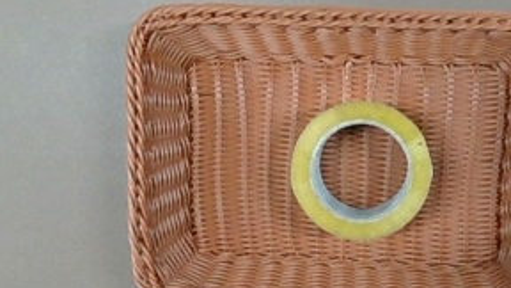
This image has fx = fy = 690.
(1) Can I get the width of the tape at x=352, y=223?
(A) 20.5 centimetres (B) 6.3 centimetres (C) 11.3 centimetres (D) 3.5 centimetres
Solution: (C) 11.3 centimetres
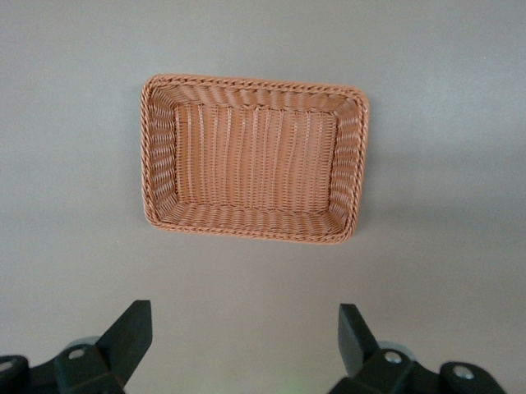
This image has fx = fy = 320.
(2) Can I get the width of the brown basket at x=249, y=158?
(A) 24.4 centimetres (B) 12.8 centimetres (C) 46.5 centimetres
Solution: (A) 24.4 centimetres
